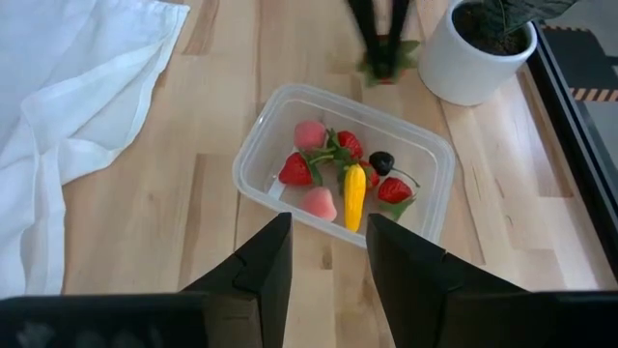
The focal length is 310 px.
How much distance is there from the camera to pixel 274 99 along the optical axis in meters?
0.286

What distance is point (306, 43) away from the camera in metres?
0.390

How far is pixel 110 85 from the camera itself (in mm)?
323

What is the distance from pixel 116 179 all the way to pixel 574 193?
469mm

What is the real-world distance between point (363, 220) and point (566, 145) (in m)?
0.261

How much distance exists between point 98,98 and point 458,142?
0.385 meters

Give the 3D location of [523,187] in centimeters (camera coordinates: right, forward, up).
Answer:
(23.2, 33.4, -1.5)

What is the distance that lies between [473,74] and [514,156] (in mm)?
102

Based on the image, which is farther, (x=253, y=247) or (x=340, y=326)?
(x=340, y=326)

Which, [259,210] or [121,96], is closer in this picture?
[259,210]

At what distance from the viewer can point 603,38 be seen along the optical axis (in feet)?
6.345

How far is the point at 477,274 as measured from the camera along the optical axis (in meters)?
0.067

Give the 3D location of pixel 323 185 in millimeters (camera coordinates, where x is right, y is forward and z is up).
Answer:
(15, 306, -11)

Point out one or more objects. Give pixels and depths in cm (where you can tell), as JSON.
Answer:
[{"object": "white pot", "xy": [479, 48], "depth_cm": 33.4}, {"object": "clear tupperware", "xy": [289, 115]}, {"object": "dark berry", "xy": [380, 161], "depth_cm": 30.5}]

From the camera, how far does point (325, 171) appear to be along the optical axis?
31.0cm

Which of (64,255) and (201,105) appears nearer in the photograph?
(64,255)

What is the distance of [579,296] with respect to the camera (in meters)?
0.038

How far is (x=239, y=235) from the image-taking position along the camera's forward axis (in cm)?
28.2
